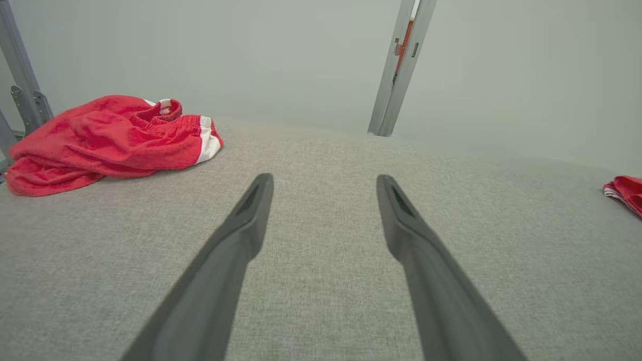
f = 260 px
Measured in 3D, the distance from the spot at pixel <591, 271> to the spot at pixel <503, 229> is 0.09m.
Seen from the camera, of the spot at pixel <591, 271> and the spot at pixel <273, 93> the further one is the spot at pixel <273, 93>.
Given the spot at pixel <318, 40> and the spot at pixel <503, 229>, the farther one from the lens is the spot at pixel <318, 40>.
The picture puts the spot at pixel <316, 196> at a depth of 0.28m.
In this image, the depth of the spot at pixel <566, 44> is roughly 0.62m.
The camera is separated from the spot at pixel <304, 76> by 0.67m.
